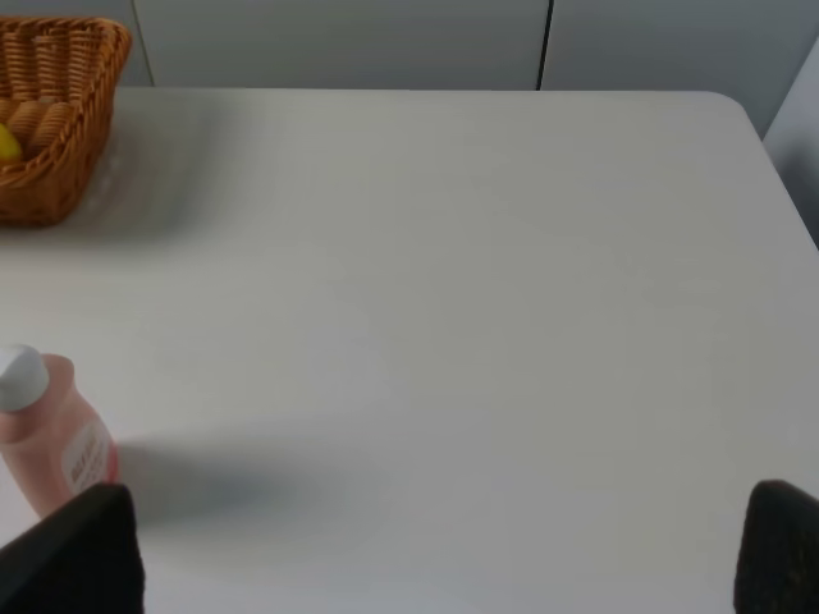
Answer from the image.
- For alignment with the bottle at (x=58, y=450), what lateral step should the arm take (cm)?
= left by 15.5
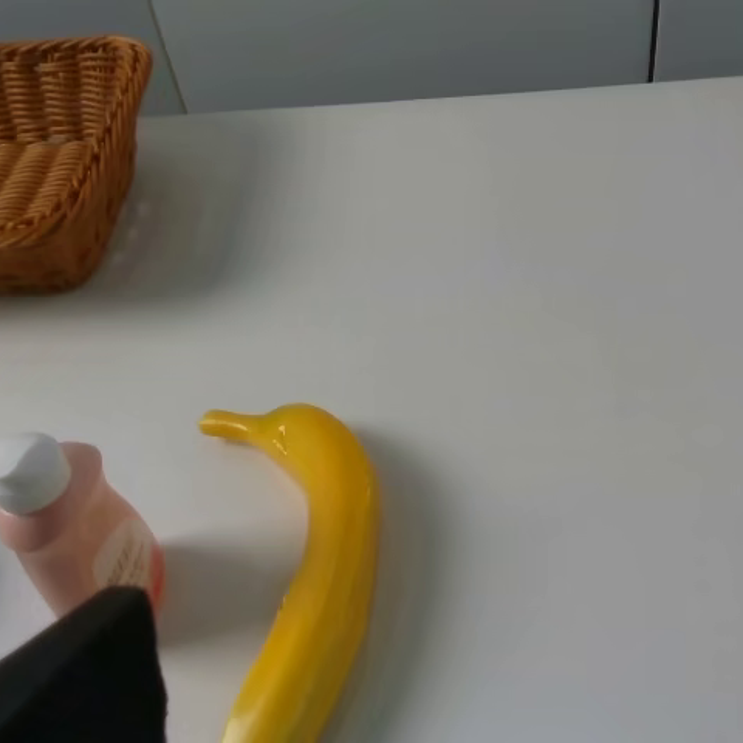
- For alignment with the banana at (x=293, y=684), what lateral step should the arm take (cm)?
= left by 7.0
